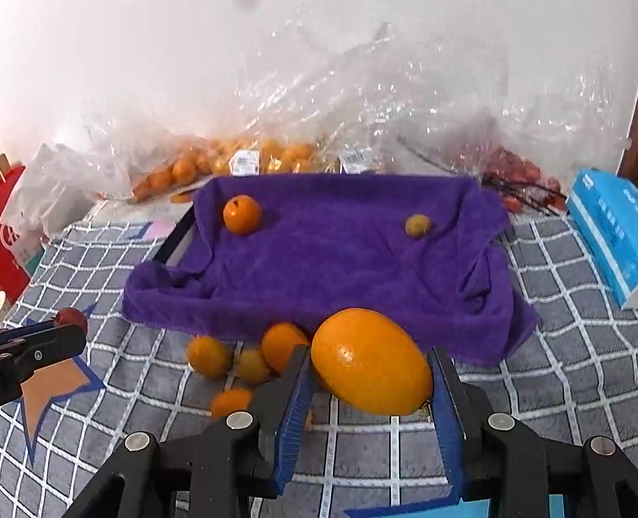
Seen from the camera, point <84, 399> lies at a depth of 25 cm.
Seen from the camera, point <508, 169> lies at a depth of 38 cm.
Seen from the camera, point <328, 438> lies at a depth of 21 cm.
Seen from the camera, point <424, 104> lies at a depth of 35 cm.
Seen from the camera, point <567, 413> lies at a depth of 18 cm.
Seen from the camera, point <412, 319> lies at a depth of 24 cm.
